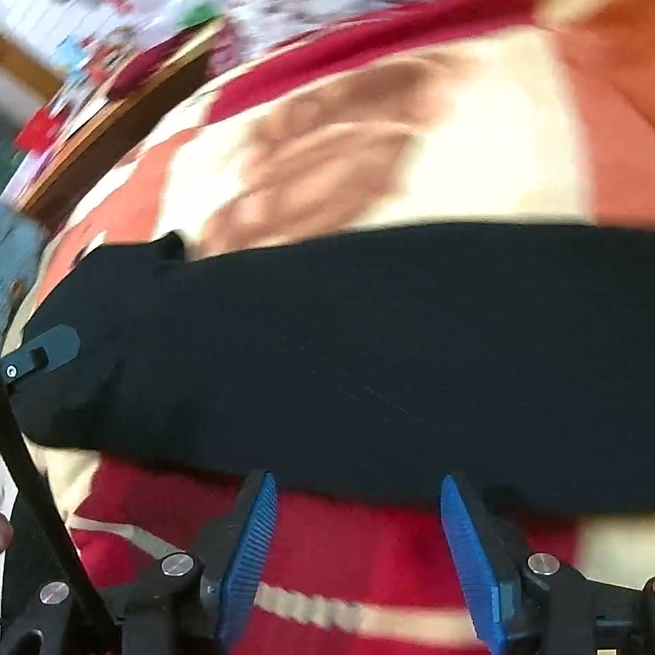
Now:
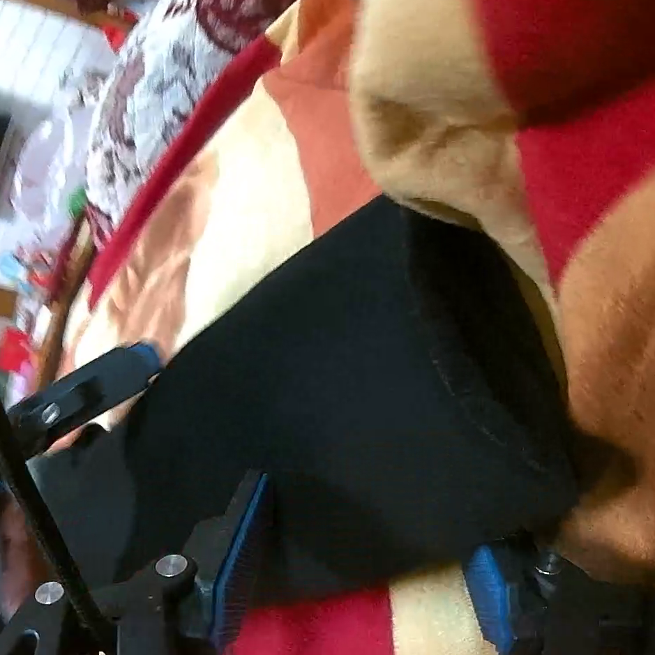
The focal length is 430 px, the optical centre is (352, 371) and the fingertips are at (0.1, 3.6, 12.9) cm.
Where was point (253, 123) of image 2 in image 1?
[520, 65]
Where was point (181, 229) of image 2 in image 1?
[396, 102]
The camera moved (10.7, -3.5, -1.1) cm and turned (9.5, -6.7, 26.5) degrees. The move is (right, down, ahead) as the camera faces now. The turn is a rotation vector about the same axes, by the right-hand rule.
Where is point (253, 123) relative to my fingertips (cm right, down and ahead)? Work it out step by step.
Same point in image 1: (520, 65)
Lens distortion: too large to triangulate
Depth ≈ 23.8 cm
Right of the camera ≈ -6.3 cm
Down from the camera ≈ -16.0 cm
Offset = (right, down, depth) - fingertips = (-6.3, -16.0, 23.8) - (0.1, 3.6, 12.9) = (-6.4, -19.6, 10.9) cm
Between the fingers? no
